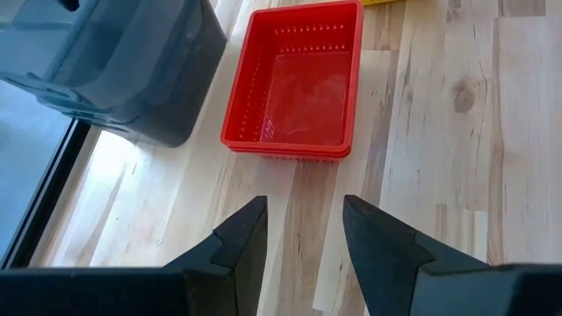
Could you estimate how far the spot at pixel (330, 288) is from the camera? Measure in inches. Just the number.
10.2
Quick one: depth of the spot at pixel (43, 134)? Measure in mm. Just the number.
1757
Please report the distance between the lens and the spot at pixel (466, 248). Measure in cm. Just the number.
24.0
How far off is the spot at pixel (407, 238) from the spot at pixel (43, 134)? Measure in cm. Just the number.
228.2
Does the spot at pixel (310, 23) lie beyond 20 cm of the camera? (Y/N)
Y
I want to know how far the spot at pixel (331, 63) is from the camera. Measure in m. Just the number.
0.322
